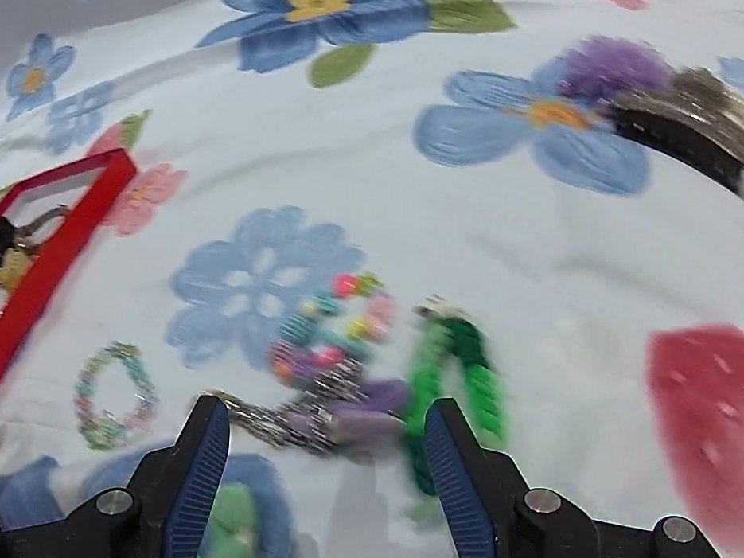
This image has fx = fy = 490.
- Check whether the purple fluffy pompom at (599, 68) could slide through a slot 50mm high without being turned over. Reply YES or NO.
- YES
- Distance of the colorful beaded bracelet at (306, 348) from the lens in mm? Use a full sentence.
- The range from the camera to the colorful beaded bracelet at (306, 348) is 222mm.
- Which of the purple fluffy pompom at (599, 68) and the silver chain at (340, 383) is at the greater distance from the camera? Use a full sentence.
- Checking the purple fluffy pompom at (599, 68) against the silver chain at (340, 383), the farther from the camera turns out to be the purple fluffy pompom.
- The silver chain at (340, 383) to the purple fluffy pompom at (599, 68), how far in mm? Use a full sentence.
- The segment joining the silver chain at (340, 383) and the purple fluffy pompom at (599, 68) has a length of 250mm.
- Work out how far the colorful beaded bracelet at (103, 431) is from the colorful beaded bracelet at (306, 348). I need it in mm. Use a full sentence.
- As the crow flies, the colorful beaded bracelet at (103, 431) to the colorful beaded bracelet at (306, 348) is 114mm.
